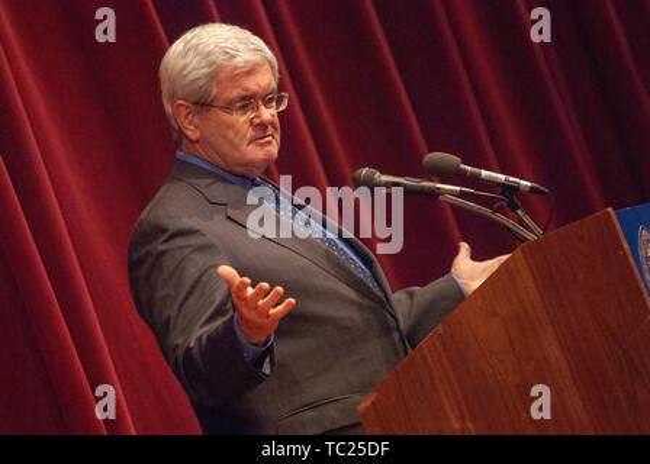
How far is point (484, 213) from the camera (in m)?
5.243
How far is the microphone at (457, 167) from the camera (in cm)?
531.8
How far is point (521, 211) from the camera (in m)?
5.266
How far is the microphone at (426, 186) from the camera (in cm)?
526.3
